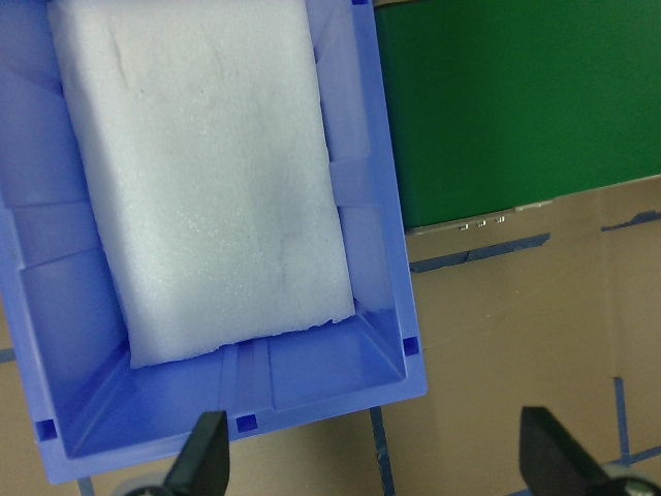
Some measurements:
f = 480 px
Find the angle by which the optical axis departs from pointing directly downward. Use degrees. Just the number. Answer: 12
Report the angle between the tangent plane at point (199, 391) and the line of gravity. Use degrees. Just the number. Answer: 3
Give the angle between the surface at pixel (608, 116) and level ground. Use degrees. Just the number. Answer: 2
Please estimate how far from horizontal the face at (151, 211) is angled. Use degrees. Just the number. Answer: 1
